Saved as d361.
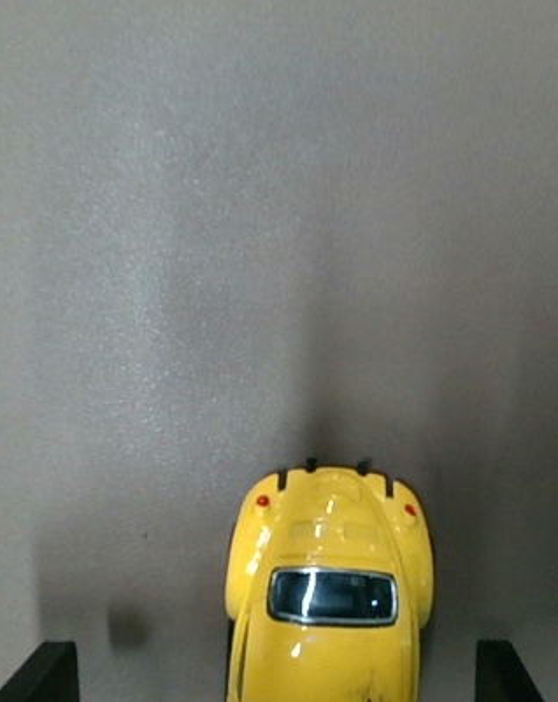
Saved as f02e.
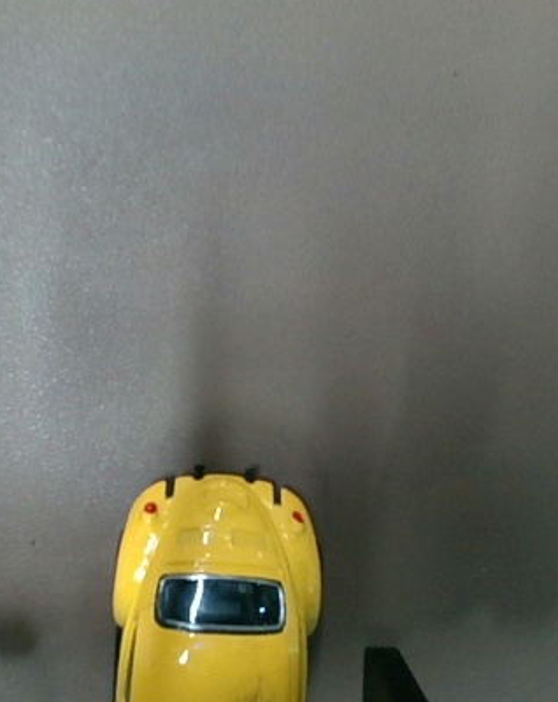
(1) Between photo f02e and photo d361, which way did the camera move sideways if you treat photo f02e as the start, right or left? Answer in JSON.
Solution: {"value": "left"}
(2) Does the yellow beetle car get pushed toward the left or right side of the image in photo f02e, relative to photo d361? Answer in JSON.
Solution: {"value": "left"}
